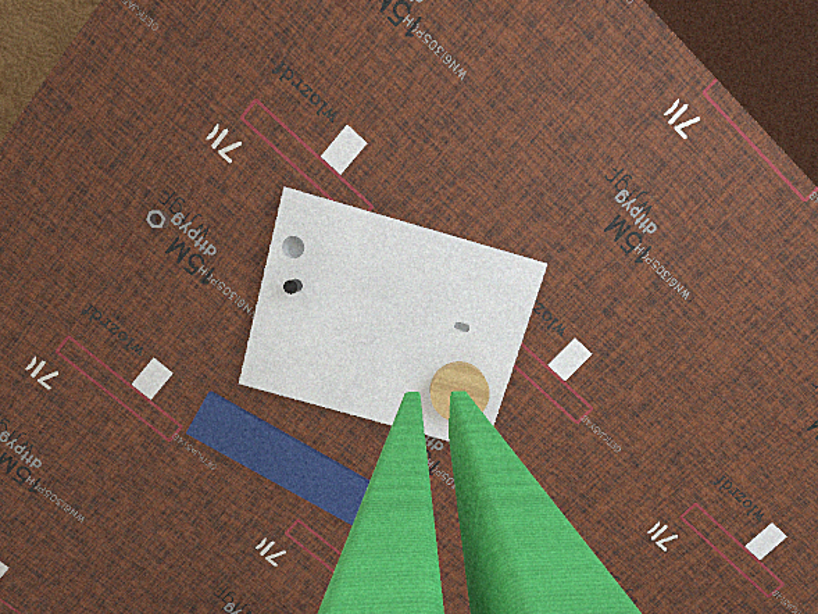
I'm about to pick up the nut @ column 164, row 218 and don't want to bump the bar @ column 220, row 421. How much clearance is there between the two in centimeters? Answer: approximately 10cm
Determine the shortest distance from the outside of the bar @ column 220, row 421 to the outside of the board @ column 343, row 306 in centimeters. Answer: approximately 2cm
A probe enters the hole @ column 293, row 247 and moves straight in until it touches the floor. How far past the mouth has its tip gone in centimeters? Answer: approximately 1cm
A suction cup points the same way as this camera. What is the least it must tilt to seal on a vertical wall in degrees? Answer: approximately 82°
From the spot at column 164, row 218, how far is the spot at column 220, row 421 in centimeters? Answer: approximately 12cm
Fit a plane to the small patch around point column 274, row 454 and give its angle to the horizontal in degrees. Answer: approximately 0°
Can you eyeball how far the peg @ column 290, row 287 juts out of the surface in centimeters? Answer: approximately 1cm
